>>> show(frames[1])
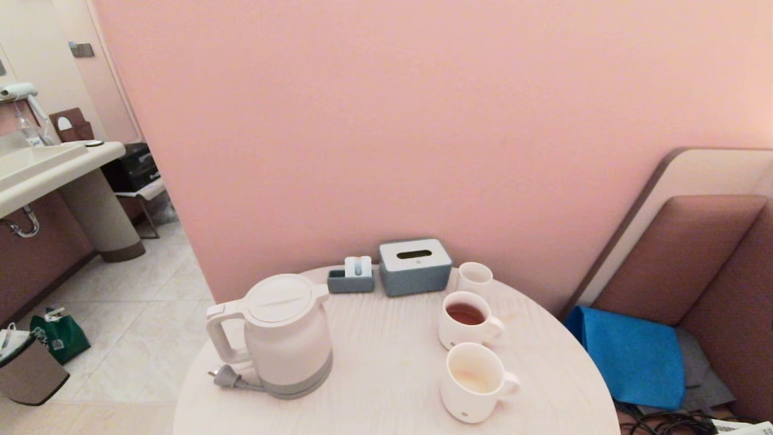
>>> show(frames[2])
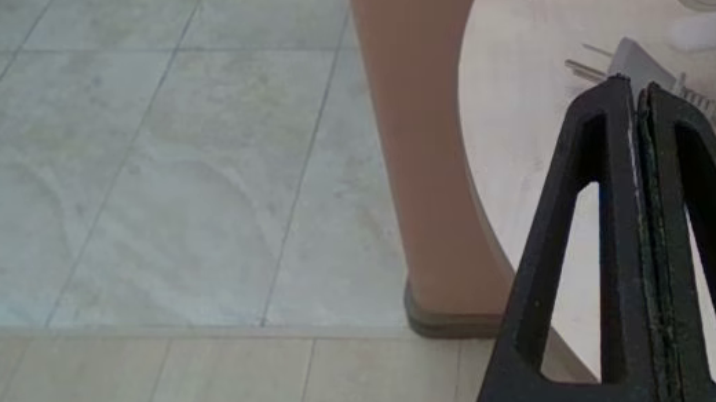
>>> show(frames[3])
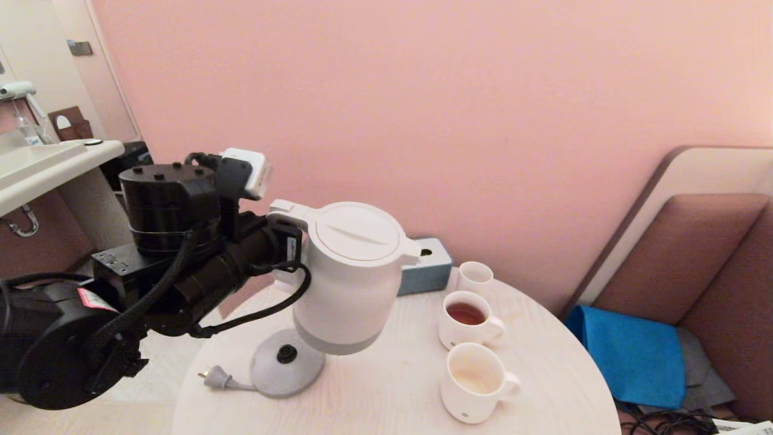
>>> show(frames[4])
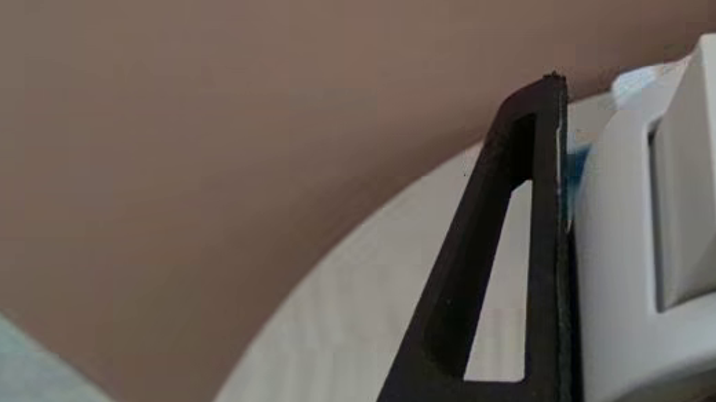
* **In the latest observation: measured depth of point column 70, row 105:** 56.5 centimetres
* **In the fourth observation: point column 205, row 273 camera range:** 71.2 centimetres
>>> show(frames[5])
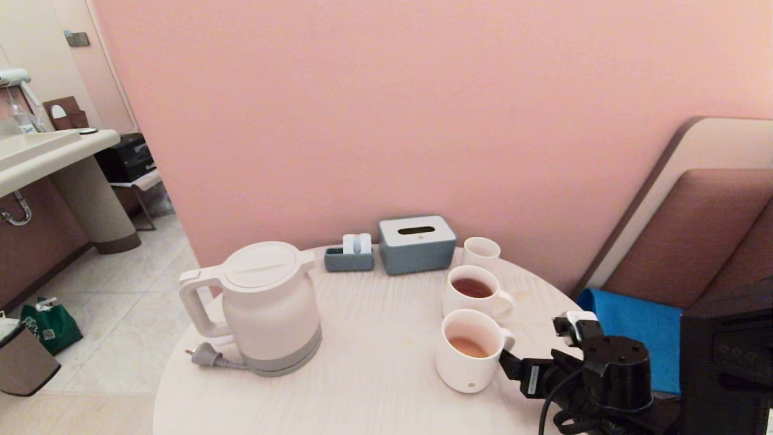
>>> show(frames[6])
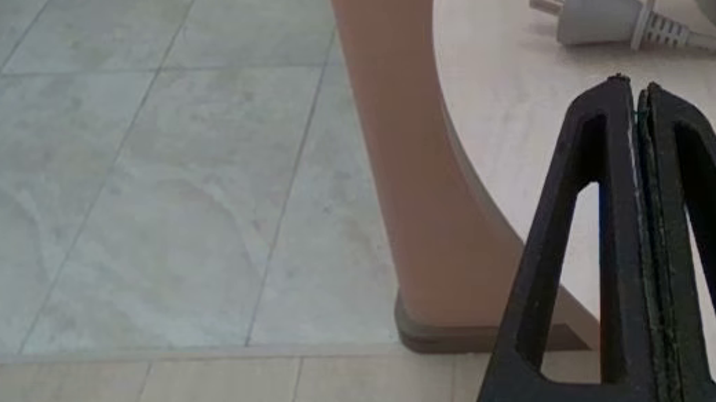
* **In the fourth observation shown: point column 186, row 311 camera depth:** 74.9 centimetres
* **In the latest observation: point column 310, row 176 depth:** 149.2 centimetres
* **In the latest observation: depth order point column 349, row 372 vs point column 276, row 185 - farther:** point column 276, row 185
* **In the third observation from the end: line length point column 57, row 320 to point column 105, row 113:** 23.8 centimetres
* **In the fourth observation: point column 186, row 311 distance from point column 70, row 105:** 23.5 centimetres
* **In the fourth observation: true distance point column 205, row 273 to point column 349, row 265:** 20.0 centimetres
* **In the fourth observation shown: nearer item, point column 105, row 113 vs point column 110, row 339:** point column 105, row 113
